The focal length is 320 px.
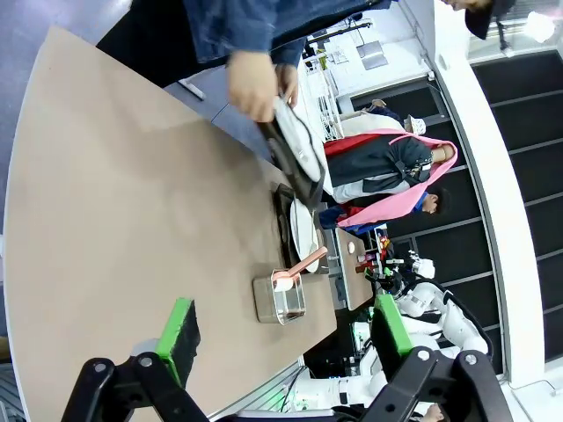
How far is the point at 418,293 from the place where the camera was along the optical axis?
1231 millimetres

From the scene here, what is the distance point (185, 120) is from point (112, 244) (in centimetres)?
32.4

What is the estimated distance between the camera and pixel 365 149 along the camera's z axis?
2.07 m

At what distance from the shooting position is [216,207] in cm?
64.7

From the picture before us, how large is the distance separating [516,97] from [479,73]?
675 millimetres

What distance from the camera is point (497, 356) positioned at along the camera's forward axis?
11.200 ft

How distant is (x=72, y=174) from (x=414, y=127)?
3273mm

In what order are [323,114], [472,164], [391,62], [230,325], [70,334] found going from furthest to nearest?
[391,62]
[472,164]
[323,114]
[230,325]
[70,334]

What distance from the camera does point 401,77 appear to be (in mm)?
4564

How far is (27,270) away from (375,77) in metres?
5.39

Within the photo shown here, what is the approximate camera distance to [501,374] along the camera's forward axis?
10.911 ft

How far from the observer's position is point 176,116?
0.58 meters

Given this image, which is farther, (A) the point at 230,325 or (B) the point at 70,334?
(A) the point at 230,325

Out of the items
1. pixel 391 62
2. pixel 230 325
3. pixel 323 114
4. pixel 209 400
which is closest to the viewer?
pixel 209 400

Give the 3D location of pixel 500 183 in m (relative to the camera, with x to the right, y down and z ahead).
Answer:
(2.918, -0.433, 3.548)

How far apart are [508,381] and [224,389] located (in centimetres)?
459.7

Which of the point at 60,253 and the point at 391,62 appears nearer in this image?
the point at 60,253

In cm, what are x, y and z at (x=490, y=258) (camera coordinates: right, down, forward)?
(285.3, 58.7, 368.2)

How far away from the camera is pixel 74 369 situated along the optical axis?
276mm

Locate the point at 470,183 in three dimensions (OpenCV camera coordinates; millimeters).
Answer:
(2660, -457, 3940)

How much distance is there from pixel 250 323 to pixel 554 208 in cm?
445.4

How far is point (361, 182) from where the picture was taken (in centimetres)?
211.1

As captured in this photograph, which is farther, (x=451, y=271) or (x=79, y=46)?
(x=451, y=271)
